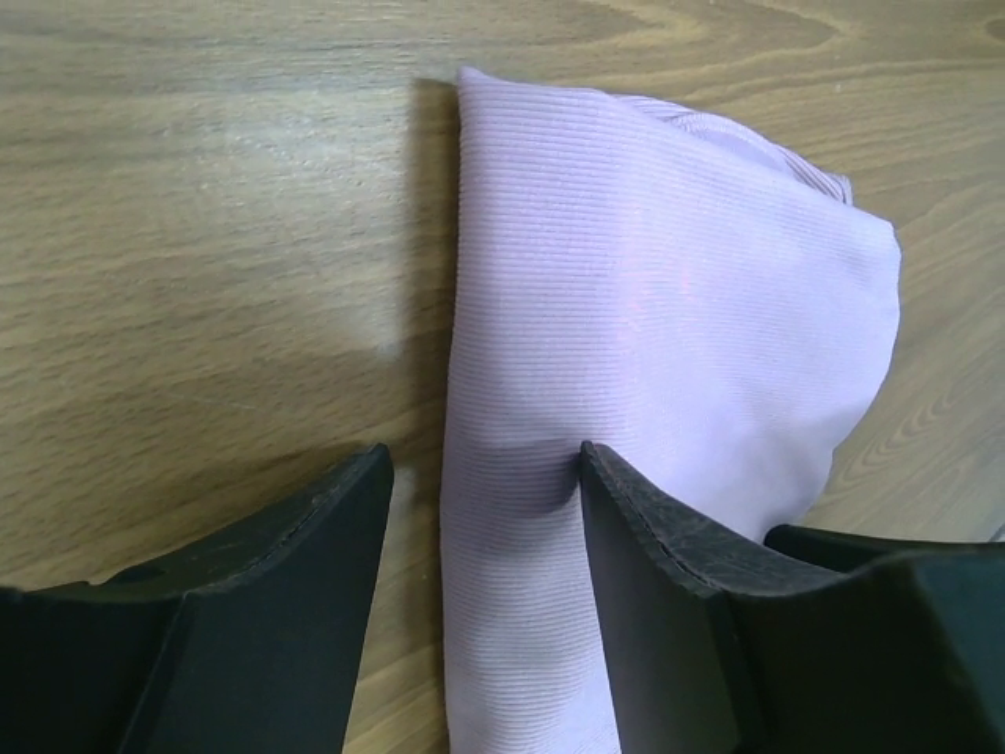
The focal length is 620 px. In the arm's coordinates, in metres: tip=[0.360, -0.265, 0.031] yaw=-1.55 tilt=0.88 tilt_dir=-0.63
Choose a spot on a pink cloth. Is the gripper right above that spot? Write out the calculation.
Pink cloth: pixel (679, 291)
Going straight down, the gripper lands at: (479, 451)
Gap right in the picture ≈ 0.061 m
Gap up in the picture ≈ 0.037 m
Picture right, in the arm's axes = (cos(yaw), sin(yaw)) = (cos(-1.55), sin(-1.55)) = (0.021, -1.000)
Picture up, in the arm's axes = (-sin(yaw), cos(yaw)) = (1.000, 0.021)
Move = gap right · picture right + gap up · picture up = 0.061 · (0.021, -1.000) + 0.037 · (1.000, 0.021) = (0.038, -0.060) m
New position = tip + move = (0.360, -0.265) + (0.038, -0.060) = (0.398, -0.325) m
Length of the move = √(0.038² + (-0.060)²) = 0.071 m
Lined up (within 0.02 m)? 0.071 ≥ 0.02, so no
